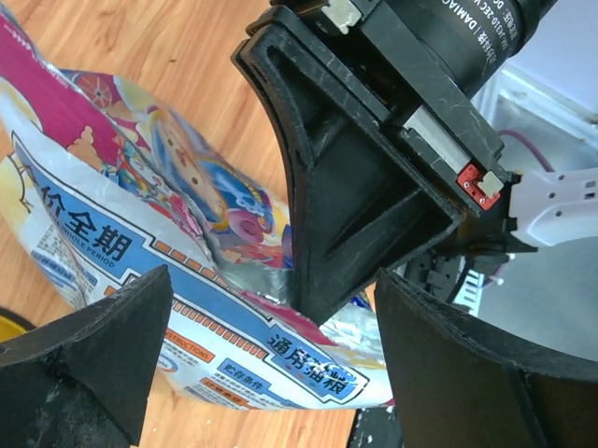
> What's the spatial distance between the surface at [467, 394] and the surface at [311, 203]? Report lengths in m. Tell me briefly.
Somewhere around 0.089 m.
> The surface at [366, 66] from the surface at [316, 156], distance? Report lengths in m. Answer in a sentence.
It comes to 0.034 m.
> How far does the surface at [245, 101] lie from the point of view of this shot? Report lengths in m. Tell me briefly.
Roughly 0.492 m from the viewpoint.
